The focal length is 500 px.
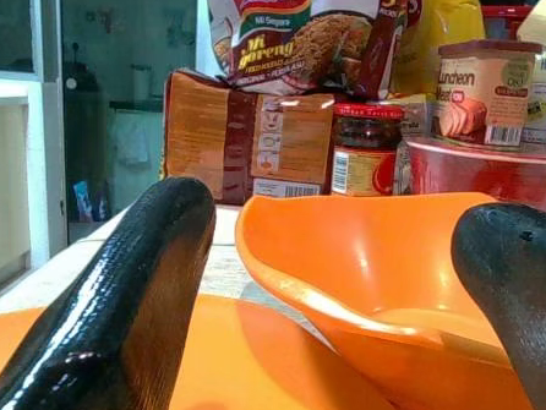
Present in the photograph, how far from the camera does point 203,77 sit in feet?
1.609

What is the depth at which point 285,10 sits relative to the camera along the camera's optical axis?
0.449 meters

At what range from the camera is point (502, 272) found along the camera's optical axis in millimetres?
86

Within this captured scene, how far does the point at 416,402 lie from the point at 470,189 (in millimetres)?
205

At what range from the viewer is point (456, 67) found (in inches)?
15.25

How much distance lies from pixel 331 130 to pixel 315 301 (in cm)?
33.7

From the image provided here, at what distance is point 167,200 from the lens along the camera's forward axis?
0.088 meters

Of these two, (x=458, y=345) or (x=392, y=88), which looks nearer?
(x=458, y=345)

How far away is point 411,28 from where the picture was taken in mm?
477

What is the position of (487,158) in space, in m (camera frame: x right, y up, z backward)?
(0.144, 0.031, -0.322)

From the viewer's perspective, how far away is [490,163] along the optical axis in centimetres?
32.3

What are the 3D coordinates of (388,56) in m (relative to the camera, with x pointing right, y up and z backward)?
(0.107, 0.137, -0.448)

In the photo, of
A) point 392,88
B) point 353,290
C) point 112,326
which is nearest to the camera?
point 112,326

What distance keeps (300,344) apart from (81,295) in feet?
0.500

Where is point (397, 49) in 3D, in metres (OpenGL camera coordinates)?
(0.117, 0.146, -0.453)

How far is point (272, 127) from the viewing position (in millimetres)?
467

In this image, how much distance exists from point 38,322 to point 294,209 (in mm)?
204

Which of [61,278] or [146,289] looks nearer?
[146,289]

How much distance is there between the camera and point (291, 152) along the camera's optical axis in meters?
0.473

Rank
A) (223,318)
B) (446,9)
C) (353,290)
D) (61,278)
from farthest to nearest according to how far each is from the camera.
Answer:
(446,9) → (61,278) → (353,290) → (223,318)

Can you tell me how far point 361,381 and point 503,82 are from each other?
0.267m

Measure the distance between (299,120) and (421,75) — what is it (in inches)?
5.47

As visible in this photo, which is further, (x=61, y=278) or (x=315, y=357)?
(x=61, y=278)
